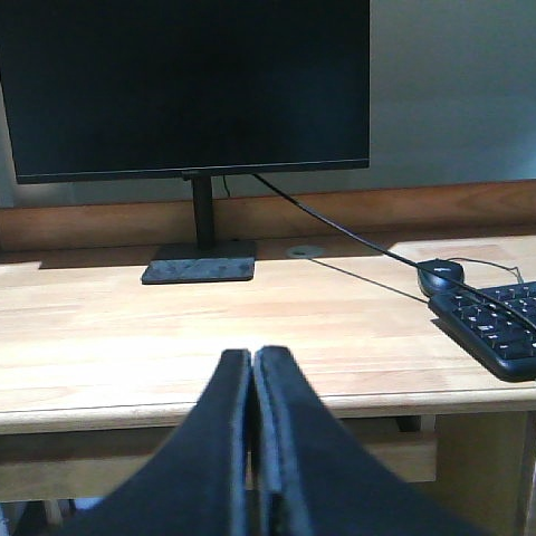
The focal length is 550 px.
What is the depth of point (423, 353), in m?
0.61
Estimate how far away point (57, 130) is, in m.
0.81
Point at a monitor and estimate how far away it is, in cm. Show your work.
Position in the image: (175, 88)
Opposite edges: (10, 141), (369, 141)
Apparent size = 369 - 10 = 359 px
Actual size ≈ 52.7 cm
Distance = focal length * actual size / apparent size = 550 * 52.7 / 359 = 80.7 cm
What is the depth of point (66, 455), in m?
0.57
